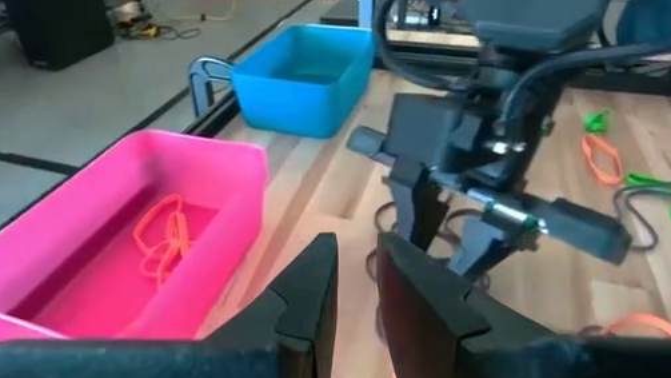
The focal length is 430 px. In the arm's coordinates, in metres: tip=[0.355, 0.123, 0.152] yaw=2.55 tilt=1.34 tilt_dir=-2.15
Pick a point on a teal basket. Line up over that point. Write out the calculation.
Teal basket: at (326, 87)
Where the gripper would land: below the picture
Gap right in the picture ≈ -0.011 m
Gap up in the picture ≈ 0.326 m
Picture right, in the arm's axes = (cos(yaw), sin(yaw)) = (cos(2.55), sin(2.55)) = (-0.830, 0.558)
Picture up, in the arm's axes = (-sin(yaw), cos(yaw)) = (-0.558, -0.830)
Move = gap right * picture right + gap up * picture up = -0.011 * (-0.830, 0.558) + 0.326 * (-0.558, -0.830) = (-0.173, -0.277) m
Goal = tip + move = (0.355, 0.123) + (-0.173, -0.277) = (0.182, -0.154) m
Length of the move = sqrt((-0.173)^2 + (-0.277)^2) = 0.327 m
Lined up before moving (within 0.02 m)? 0.327 >= 0.02, so no
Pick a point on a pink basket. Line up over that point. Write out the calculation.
Pink basket: at (50, 283)
Where the gripper would land: below the picture
Gap right in the picture ≈ -0.208 m
Gap up in the picture ≈ 0.129 m
Picture right, in the arm's axes = (cos(yaw), sin(yaw)) = (cos(2.55), sin(2.55)) = (-0.830, 0.558)
Picture up, in the arm's axes = (-sin(yaw), cos(yaw)) = (-0.558, -0.830)
Move = gap right * picture right + gap up * picture up = -0.208 * (-0.830, 0.558) + 0.129 * (-0.558, -0.830) = (0.101, -0.223) m
Goal = tip + move = (0.355, 0.123) + (0.101, -0.223) = (0.456, -0.100) m
Length of the move = sqrt(0.101^2 + (-0.223)^2) = 0.245 m
Lined up before moving (within 0.02 m)? 0.245 >= 0.02, so no
